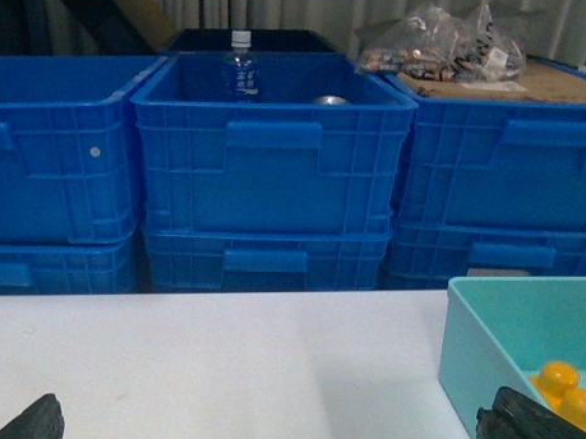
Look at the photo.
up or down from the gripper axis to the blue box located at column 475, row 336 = Down.
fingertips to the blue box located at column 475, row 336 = 34 cm.
